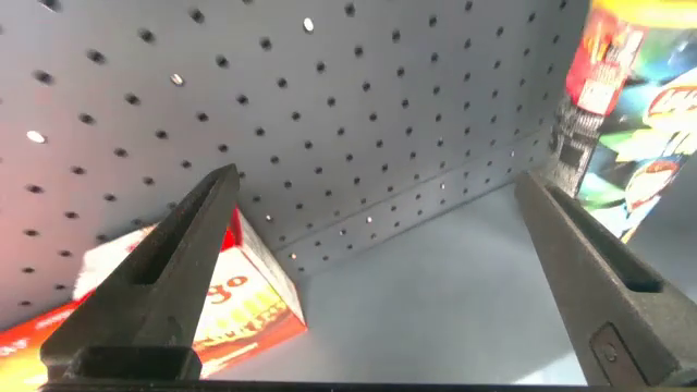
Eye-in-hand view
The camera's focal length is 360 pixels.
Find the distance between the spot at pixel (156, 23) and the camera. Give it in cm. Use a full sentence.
The spot at pixel (156, 23) sits 16.7 centimetres from the camera.
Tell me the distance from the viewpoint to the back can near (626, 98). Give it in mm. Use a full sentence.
The back can near (626, 98) sits 187 millimetres from the camera.
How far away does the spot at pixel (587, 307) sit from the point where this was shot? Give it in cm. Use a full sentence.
Looking through the camera, the spot at pixel (587, 307) is about 8.8 centimetres away.
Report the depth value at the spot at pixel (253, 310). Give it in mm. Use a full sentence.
The spot at pixel (253, 310) lies at roughly 258 millimetres from the camera.
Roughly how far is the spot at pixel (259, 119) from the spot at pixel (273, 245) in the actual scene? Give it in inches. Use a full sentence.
A straight line from the spot at pixel (259, 119) to the spot at pixel (273, 245) would be 4.7 inches long.
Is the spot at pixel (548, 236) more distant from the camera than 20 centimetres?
No.
